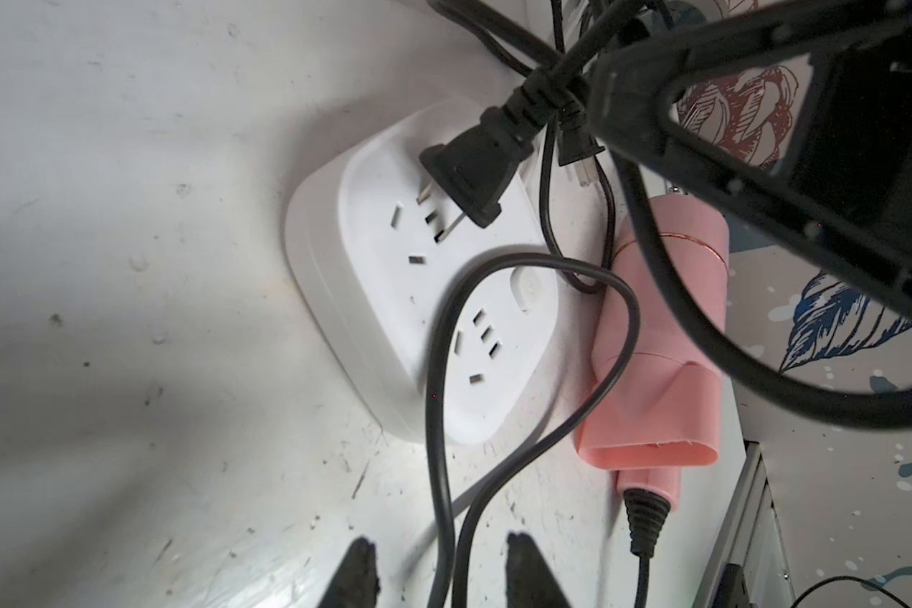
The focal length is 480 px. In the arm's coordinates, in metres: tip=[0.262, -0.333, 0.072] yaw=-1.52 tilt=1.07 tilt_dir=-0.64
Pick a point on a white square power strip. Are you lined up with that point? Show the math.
White square power strip: at (382, 243)
Where the gripper would land if lowered straight down: (279, 521)
Gap right in the image ≈ 0.005 m
Gap up in the image ≈ 0.069 m
Image right, in the arm's axes = (cos(yaw), sin(yaw)) = (cos(-1.52), sin(-1.52)) = (0.051, -0.999)
Image up, in the arm's axes = (-sin(yaw), cos(yaw)) = (0.999, 0.051)
Move = gap right × image right + gap up × image up = 0.005 × (0.051, -0.999) + 0.069 × (0.999, 0.051) = (0.069, -0.001) m
New position = tip + move = (0.262, -0.333) + (0.069, -0.001) = (0.331, -0.334) m
Length of the move = √(0.069² + (-0.001)²) = 0.069 m
Lined up (within 0.02 m)? 0.069 ≥ 0.02, so no
